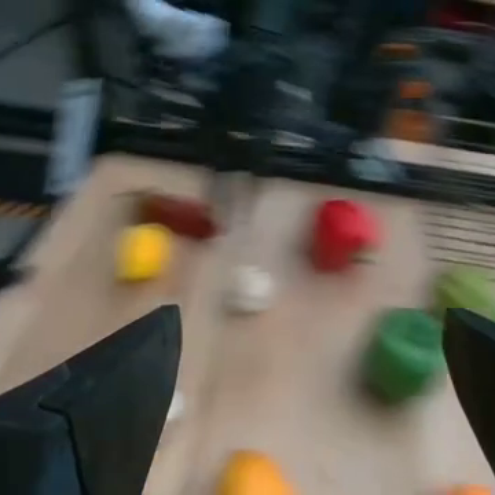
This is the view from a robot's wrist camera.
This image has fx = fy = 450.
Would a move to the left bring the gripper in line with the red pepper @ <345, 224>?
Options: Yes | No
No
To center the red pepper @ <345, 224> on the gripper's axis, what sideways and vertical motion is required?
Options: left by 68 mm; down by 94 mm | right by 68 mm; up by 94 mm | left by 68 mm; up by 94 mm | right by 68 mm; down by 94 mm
right by 68 mm; down by 94 mm
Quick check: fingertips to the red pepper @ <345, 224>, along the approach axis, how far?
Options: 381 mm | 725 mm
381 mm
